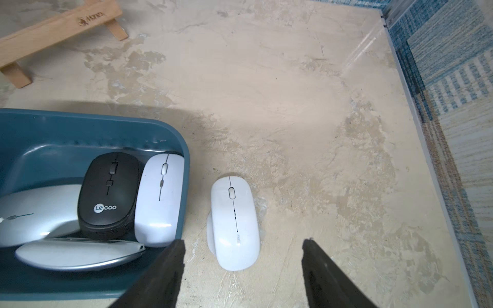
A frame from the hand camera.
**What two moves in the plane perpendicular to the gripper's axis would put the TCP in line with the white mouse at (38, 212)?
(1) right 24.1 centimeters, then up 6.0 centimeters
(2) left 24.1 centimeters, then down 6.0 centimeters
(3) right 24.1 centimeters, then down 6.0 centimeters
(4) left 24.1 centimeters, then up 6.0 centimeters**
(2) left 24.1 centimeters, then down 6.0 centimeters

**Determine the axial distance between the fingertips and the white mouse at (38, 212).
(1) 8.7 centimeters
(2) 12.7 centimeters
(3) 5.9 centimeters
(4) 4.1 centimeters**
(1) 8.7 centimeters

